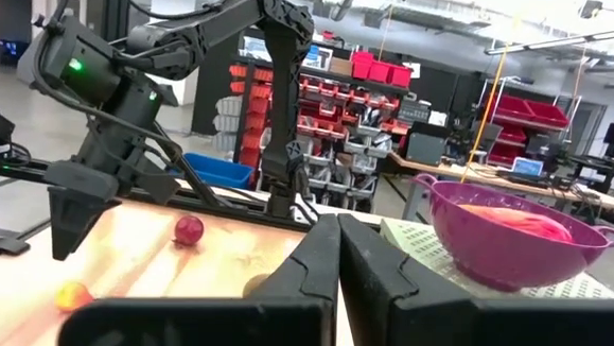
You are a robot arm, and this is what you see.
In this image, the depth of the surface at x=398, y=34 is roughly 4.7 metres.
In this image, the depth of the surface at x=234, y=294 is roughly 0.5 metres.
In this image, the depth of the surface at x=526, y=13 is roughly 4.1 metres.
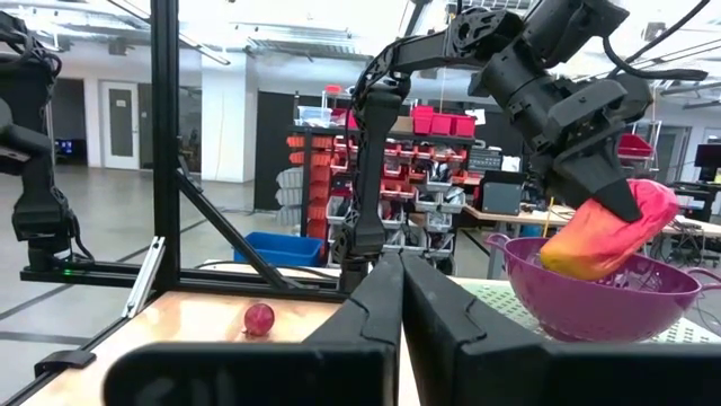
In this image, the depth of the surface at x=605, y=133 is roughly 0.3 metres.
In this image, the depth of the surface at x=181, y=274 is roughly 0.7 metres.
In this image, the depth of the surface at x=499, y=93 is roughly 0.4 metres.
